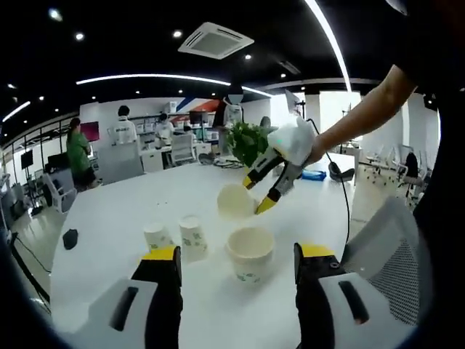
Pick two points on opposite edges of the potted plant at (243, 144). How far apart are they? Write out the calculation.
Actual size ≈ 23.2 cm
Edge pixels: (233, 155), (259, 127)
Size in pixels = sqrt((259 - 233)^2 + (155 - 127)^2) = 38 px
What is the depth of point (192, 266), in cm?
27.8
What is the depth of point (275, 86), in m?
4.94
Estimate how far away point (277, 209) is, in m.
0.50
